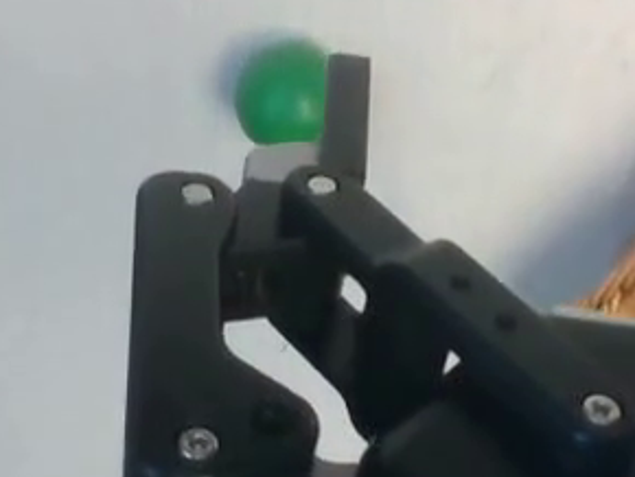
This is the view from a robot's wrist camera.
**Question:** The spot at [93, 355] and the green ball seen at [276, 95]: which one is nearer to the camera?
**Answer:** green ball seen at [276, 95]

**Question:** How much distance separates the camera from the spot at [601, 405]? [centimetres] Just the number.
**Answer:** 13.6

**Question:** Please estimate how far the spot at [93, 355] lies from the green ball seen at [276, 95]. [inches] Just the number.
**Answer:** 8.1

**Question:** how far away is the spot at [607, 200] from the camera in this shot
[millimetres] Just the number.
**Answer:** 564

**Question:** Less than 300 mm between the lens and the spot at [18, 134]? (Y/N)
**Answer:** N

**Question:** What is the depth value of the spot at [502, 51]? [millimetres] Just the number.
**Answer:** 521

